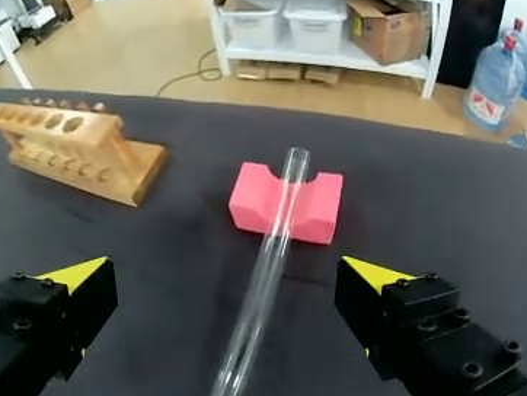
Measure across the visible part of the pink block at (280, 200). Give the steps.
Physical span ≈ 7.9 cm
Endpoints: (231, 193), (338, 210)
Apparent span = √((338 - 231)² + (210 - 193)²) = 108 px
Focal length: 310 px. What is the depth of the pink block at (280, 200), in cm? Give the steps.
Depth = focal length × physical span / apparent span = 310 × 7.9 / 108 = 22.7 cm
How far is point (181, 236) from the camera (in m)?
0.252
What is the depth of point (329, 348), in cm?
17.2
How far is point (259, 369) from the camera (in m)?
0.170
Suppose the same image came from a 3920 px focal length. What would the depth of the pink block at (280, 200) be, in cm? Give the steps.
Depth = focal length × physical span / apparent span = 3920 × 7.9 / 108 = 286.7 cm
